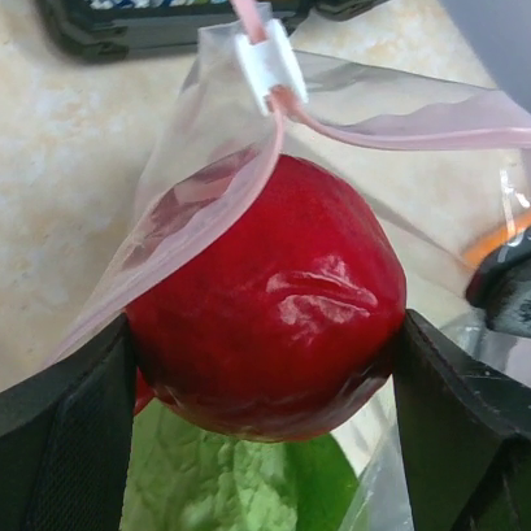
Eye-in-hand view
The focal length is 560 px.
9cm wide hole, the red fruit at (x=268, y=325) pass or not yes
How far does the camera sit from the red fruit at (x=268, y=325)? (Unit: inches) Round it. The red fruit at (x=268, y=325) sits about 4in away.
